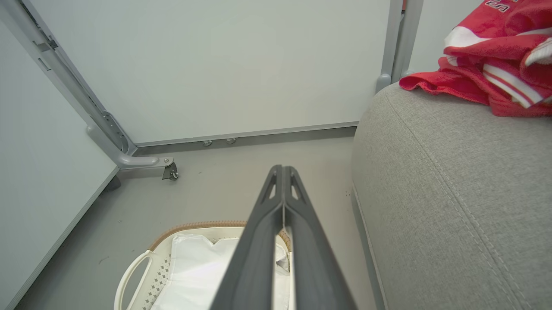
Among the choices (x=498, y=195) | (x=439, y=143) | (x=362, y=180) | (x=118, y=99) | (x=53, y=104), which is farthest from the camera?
(x=118, y=99)

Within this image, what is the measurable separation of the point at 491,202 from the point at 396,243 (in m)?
0.119

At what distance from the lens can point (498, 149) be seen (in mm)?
210

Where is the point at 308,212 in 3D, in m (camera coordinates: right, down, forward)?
(0.012, 0.021, 0.075)

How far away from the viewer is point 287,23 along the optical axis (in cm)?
55.7

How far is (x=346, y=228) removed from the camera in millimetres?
538

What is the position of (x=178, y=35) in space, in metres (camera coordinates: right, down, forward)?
(-0.273, -0.339, 0.591)

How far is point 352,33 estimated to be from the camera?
0.562 m

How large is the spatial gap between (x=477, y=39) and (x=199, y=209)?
28.45 inches

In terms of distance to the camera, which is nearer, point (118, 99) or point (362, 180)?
point (362, 180)

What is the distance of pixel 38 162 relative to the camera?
52.4 centimetres

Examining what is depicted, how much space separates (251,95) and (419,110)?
512 millimetres

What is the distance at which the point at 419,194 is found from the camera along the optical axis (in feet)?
0.787

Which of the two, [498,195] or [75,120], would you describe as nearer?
[498,195]

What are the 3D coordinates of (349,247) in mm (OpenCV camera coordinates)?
(179, 224, 502)

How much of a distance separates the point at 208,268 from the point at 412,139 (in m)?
0.469

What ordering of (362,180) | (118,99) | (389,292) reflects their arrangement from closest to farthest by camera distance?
(389,292) < (362,180) < (118,99)

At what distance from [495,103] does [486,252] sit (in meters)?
0.177

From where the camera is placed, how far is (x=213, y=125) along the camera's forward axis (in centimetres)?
79.3

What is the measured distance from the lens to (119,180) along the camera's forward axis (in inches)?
32.74

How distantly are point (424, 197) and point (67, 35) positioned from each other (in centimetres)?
96.0

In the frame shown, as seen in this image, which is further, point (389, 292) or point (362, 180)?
point (362, 180)

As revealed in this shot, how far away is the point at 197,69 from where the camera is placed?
25.77 inches
